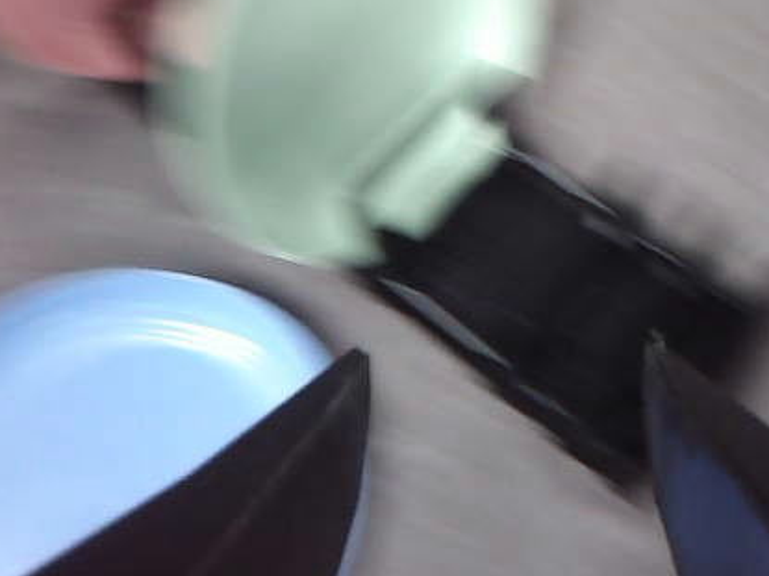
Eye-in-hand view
up or down in the cam view to aim at the blue plate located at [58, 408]
Down.

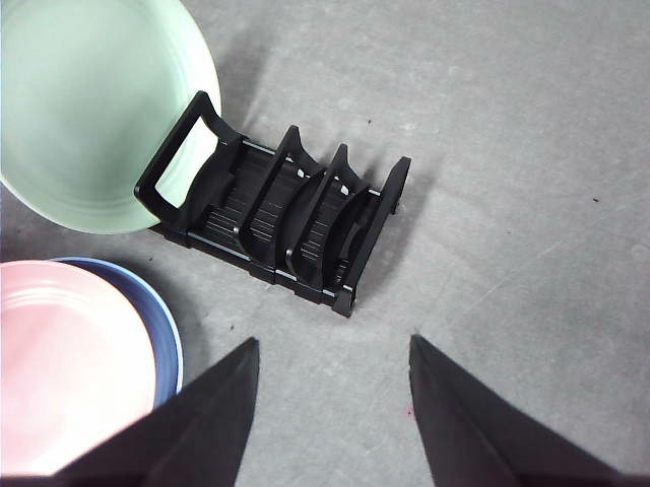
up or down in the cam view to aim at the pale green plate located at [103, 75]
Up.

